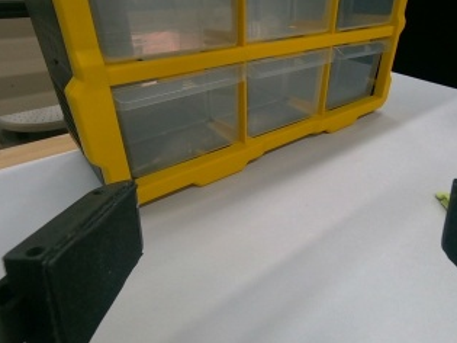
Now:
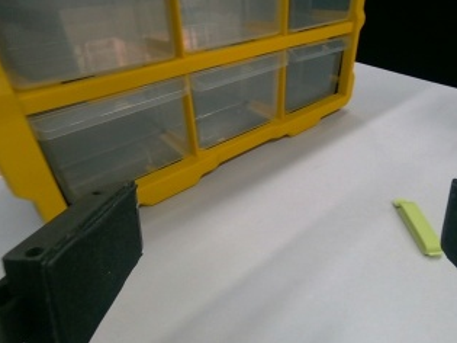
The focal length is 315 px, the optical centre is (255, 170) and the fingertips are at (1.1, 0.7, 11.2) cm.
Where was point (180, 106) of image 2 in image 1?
[235, 93]
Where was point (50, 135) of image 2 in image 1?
[127, 106]
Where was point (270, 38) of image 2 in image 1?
[319, 35]
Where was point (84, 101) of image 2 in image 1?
[157, 78]
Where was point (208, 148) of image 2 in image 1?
[255, 137]
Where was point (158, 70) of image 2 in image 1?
[222, 55]
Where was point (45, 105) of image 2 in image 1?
[126, 78]
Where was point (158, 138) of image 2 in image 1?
[206, 126]
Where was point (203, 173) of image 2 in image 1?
[249, 160]
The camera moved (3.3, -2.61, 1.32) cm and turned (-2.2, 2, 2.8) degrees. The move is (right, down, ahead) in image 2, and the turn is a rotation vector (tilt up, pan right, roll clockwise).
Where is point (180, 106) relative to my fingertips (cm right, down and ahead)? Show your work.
In image 1: (235, 93)
Lens distortion: small
With the camera's turn undone = (235, 93) rotated by (2.2, -2, -2.8) degrees = (220, 81)
Shift in x = 220 - 180 = 40 px
Pixels from centre = 220 - 255 = -35 px
Depth = (focal length * move right - pixels from centre * move ahead) / shift = (315 * 3.3 - (-35) * 1.32) / 40 = (1039.5 - (-46.2)) / 40 = 1085.7 / 40 = 27.1 cm
Right of the camera = (x - centre x) * depth / focal length = (180 - 255) * 27.1 / 315 = -6.5 cm
Down from the camera = (y - centre y) * depth / focal length = (106 - 170) * 27.1 / 315 = -5.5 cm
From the fingertips = (right, down, depth) - fingertips = (-6.5, -5.5, 27.1) - (1.1, 0.7, 11.2) = (-7.6, -6.2, 15.9) cm
Between the fingers? no
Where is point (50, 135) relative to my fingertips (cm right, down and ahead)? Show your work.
In image 1: (127, 106)
Lens distortion: small
With the camera's turn undone = (127, 106) rotated by (2.2, -2, -2.8) degrees = (110, 99)
Shift in x = 110 - 50 = 60 px
Pixels from centre = 110 - 255 = -145 px
Depth = (focal length * move right - pixels from centre * move ahead) / shift = (315 * 3.3 - (-145) * 1.32) / 60 = (1039.5 - (-191.4)) / 60 = 1230.9 / 60 = 20.5 cm
Right of the camera ~ -13.5 cm
Down from the camera ~ -2.3 cm
From the fingertips = (right, down, depth) - fingertips = (-13.5, -2.3, 20.5) - (1.1, 0.7, 11.2) = (-14.6, -3.0, 9.3) cm
Between the fingers? no
